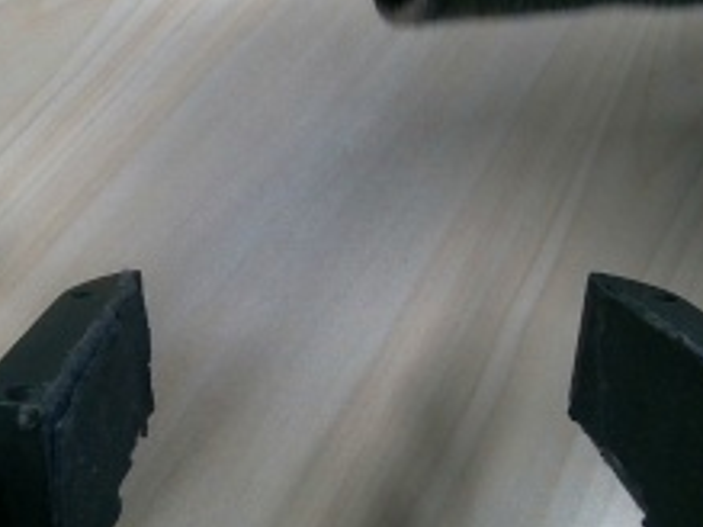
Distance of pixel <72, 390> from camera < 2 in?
Nope
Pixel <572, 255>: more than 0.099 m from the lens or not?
Yep
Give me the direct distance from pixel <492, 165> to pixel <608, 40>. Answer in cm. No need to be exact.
Around 6 cm.
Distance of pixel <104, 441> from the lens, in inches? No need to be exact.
It's about 3 in away.
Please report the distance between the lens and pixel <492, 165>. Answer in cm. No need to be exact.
19 cm, roughly.
